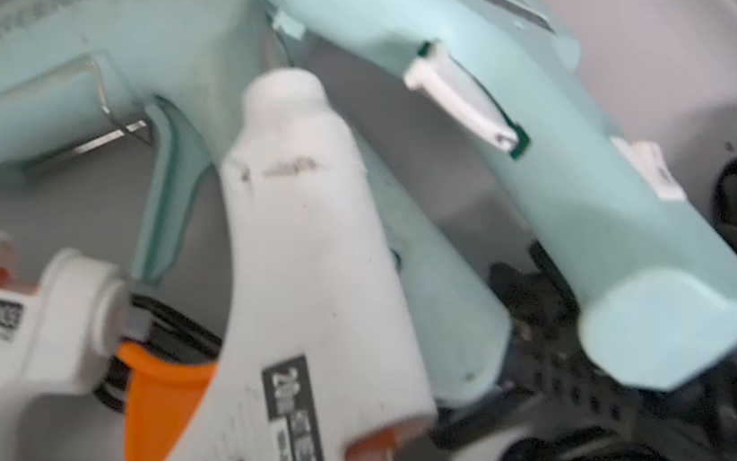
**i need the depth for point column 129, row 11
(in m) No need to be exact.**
0.15m from the camera.

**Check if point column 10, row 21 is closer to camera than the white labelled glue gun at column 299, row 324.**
No

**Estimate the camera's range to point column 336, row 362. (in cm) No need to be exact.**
11cm or so.

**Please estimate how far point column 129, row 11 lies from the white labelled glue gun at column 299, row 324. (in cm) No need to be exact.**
Roughly 10cm in a straight line.

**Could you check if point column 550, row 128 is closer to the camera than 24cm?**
Yes

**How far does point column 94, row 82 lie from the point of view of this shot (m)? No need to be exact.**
Its depth is about 0.16m.

